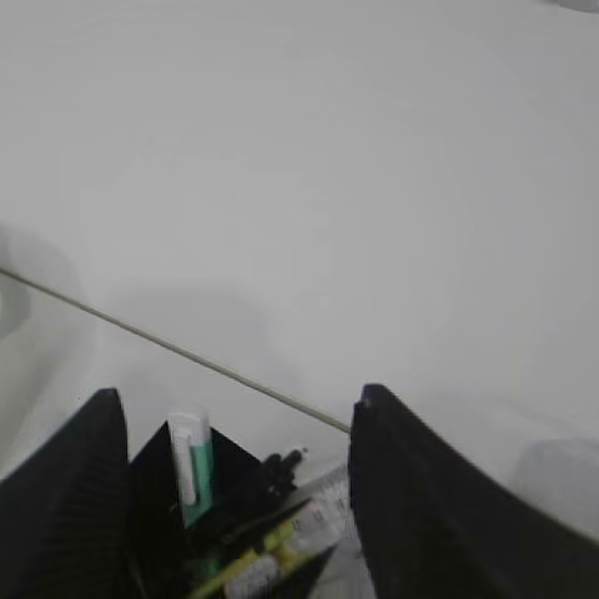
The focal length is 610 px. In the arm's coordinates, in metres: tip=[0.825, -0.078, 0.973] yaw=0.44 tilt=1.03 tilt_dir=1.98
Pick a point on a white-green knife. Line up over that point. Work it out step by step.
White-green knife: at (191, 461)
Going straight down, the gripper lands at: (218, 539)
Gap right in the image ≈ -0.010 m
Gap up in the image ≈ 0.024 m
Image right, in the arm's axes = (cos(yaw), sin(yaw)) = (cos(0.44), sin(0.44)) = (0.905, 0.426)
Image up, in the arm's axes = (-sin(yaw), cos(yaw)) = (-0.426, 0.905)
Move = gap right × image right + gap up × image up = -0.010 × (0.905, 0.426) + 0.024 × (-0.426, 0.905) = (-0.019, 0.017) m
Target = tip + move = (0.825, -0.078) + (-0.019, 0.017) = (0.806, -0.061) m
Distance to move = √((-0.019)² + 0.017²) = 0.025 m
Lined up already (within 0.02 m)? 0.025 ≥ 0.02, so no
